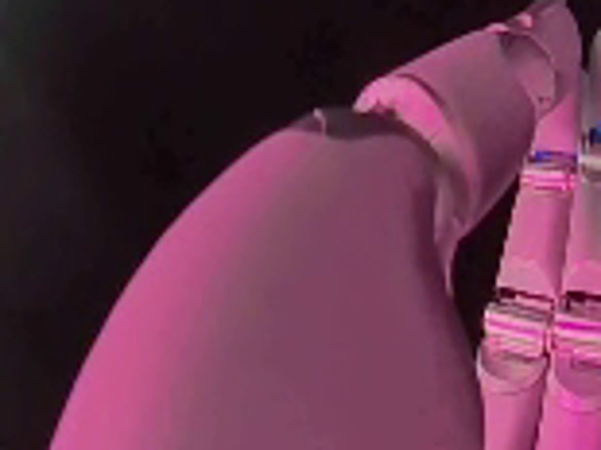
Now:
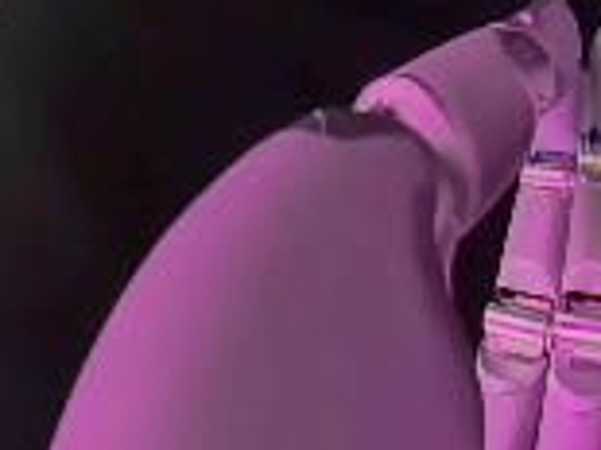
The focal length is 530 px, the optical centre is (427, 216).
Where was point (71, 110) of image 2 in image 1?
[84, 89]
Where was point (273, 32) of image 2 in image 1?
out of view
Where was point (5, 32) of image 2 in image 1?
[13, 18]
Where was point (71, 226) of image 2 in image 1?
[88, 203]
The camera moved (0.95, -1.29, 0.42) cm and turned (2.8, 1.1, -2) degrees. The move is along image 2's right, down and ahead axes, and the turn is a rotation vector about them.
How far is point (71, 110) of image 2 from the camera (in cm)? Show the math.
Same point in image 1: (84, 89)
Lens distortion: too large to triangulate
Depth by eye ≈ 78.2 cm
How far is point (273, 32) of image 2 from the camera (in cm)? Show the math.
Same point in image 1: out of view, so can't triangulate
Depth by eye ≈ 78.0 cm
